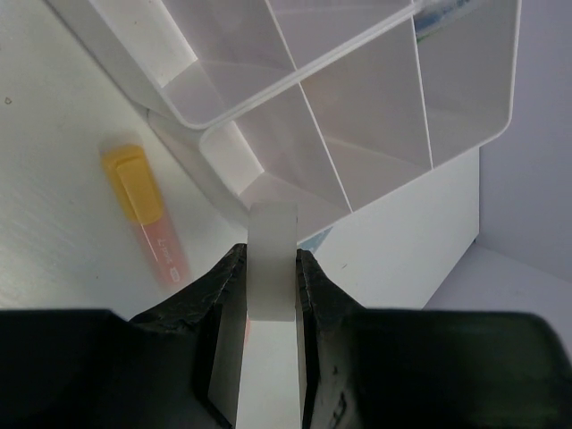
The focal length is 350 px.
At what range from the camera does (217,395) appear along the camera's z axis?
0.087 m

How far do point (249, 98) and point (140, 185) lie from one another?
9.1 centimetres

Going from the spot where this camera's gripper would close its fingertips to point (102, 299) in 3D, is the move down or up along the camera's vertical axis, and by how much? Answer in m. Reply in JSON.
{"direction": "down", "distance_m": 0.037}

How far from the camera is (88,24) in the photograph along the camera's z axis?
0.138m

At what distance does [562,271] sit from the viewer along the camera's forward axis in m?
0.590

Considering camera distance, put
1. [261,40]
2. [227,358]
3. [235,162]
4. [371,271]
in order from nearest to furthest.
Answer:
[227,358]
[261,40]
[235,162]
[371,271]

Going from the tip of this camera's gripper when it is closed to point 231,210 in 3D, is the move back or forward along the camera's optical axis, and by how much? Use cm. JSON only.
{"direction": "forward", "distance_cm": 7.2}

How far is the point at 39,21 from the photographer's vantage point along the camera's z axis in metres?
0.157

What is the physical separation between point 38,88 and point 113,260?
0.347 feet

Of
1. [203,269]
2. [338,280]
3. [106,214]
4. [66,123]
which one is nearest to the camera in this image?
[66,123]

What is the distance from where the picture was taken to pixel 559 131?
0.424 m

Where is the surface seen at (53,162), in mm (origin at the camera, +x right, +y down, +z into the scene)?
(-121, -29, 181)

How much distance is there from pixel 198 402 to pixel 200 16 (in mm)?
167

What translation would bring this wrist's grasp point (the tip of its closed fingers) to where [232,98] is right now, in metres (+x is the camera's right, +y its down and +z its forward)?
(-0.017, -0.068, 0.003)

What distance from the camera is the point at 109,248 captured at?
0.217 m

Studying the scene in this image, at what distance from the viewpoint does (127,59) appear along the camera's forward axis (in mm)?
136

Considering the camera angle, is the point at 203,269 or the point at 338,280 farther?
the point at 338,280

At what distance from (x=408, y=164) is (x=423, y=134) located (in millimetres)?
28

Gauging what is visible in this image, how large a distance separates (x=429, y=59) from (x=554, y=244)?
0.518 metres

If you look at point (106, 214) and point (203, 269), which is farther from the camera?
point (203, 269)

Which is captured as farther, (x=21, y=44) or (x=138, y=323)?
(x=21, y=44)

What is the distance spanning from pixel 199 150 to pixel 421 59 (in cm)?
14.4

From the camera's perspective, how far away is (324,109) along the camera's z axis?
24.3cm

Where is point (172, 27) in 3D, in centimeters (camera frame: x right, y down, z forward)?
(-6.2, -10.4, 19.0)

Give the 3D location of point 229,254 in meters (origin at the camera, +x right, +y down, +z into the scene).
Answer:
(-0.021, 0.014, 0.133)

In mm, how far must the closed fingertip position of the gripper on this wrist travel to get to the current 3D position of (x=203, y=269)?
137

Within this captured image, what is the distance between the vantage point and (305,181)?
0.223m
